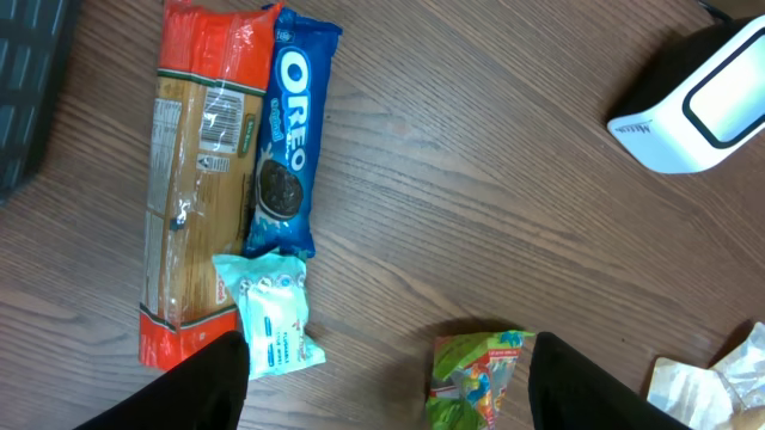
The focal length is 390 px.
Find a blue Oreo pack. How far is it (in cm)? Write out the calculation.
Position in the image: (306, 36)
Opposite edges: (259, 132), (319, 139)
Apparent span = √((319 − 259)² + (139 − 132)²) = 60 px
Actual span ≈ 4.6 cm
Distance from the camera = focal length × actual span / apparent span = 390 × 4.6 / 60 = 29.9 cm
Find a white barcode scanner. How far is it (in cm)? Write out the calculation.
Position in the image: (689, 114)
Opposite edges: (668, 49), (742, 145)
Apparent span = √((742 − 668)² + (145 − 49)²) = 121 px
Actual span ≈ 10.8 cm
Distance from the camera = focal length × actual span / apparent span = 390 × 10.8 / 121 = 34.8 cm
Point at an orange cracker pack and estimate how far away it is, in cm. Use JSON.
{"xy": [216, 54], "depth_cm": 26.4}
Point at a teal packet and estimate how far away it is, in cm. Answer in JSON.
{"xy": [264, 281], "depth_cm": 30.4}
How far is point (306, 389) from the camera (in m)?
0.383
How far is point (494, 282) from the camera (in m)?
0.398
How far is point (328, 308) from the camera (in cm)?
36.9
